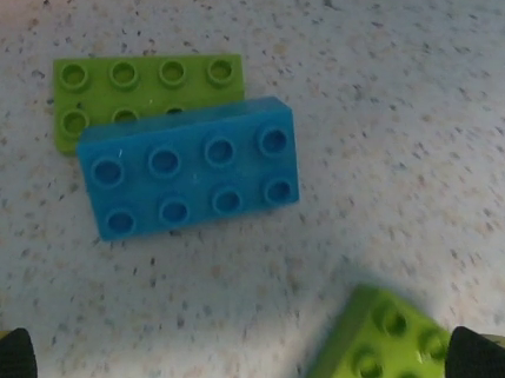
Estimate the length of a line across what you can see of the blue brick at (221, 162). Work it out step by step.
True size: about 6.2 cm
Endpoints: (86, 186), (295, 150)
Size in pixels = sqrt((295 - 86)^2 + (186 - 150)^2) = 212 px
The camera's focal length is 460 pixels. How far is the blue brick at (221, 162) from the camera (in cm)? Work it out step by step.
Depth = focal length * true size / size in pixels = 460 * 6.2 / 212 = 13.5 cm
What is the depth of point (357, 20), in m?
0.18
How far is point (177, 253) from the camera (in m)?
0.16
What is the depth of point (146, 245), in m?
0.16
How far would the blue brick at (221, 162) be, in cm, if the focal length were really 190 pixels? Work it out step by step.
Depth = focal length * true size / size in pixels = 190 * 6.2 / 212 = 5.6 cm
